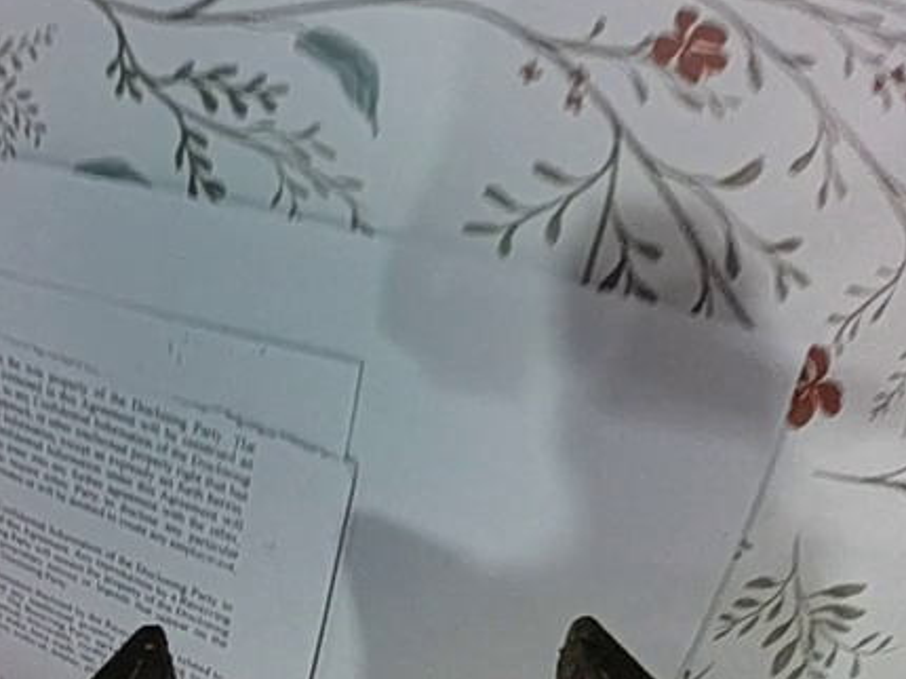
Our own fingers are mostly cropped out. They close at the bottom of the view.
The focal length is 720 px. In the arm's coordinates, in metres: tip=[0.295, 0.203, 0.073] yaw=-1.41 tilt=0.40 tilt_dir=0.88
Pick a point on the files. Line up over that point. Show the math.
Files: pixel (81, 420)
Spot straight below the gripper: (442, 487)
Error right in the picture ≈ -0.095 m
Error up in the picture ≈ 0.008 m
Picture right, in the arm's axes = (cos(yaw), sin(yaw)) = (cos(-1.41), sin(-1.41)) = (0.160, -0.987)
Picture up, in the arm's axes = (-sin(yaw), cos(yaw)) = (0.987, 0.160)
Move = error right × picture right + error up × picture up = -0.095 × (0.160, -0.987) + 0.008 × (0.987, 0.160) = (-0.007, 0.095) m
Goal = tip + move = (0.295, 0.203) + (-0.007, 0.095) = (0.288, 0.298) m
Length of the move = √((-0.007)² + 0.095²) = 0.095 m
Lined up before the move (within 0.02 m)? 0.095 ≥ 0.02, so no
